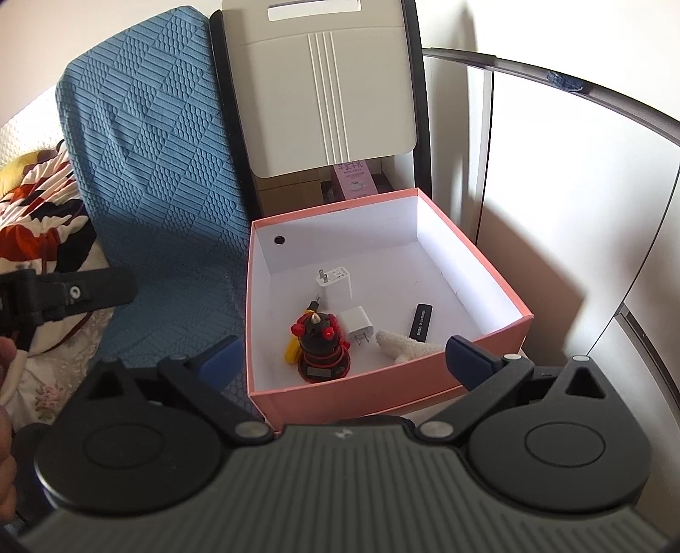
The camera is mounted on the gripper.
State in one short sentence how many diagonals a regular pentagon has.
A regular pentagon has five diagonals.

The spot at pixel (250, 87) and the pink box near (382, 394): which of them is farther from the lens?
Comparing the spot at pixel (250, 87) with the pink box near (382, 394), the object at greater depth is the spot at pixel (250, 87).

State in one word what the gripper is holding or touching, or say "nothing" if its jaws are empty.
Nothing

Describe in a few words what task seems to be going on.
Sorting small items in a box

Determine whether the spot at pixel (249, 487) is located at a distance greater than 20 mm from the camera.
yes

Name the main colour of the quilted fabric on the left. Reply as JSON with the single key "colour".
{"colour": "blue"}

